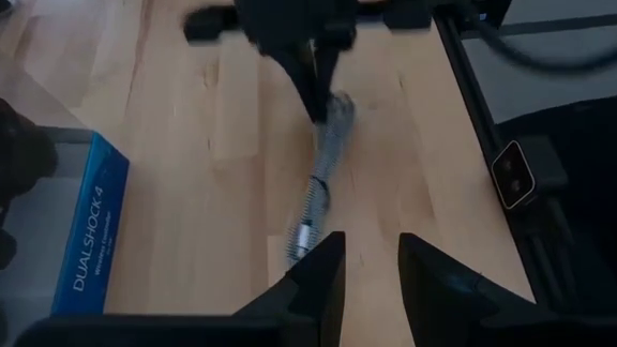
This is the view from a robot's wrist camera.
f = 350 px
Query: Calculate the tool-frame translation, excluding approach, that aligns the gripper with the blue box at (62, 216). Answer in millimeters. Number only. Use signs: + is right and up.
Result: (-209, -43)
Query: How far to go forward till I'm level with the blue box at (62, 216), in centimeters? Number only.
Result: 12.3
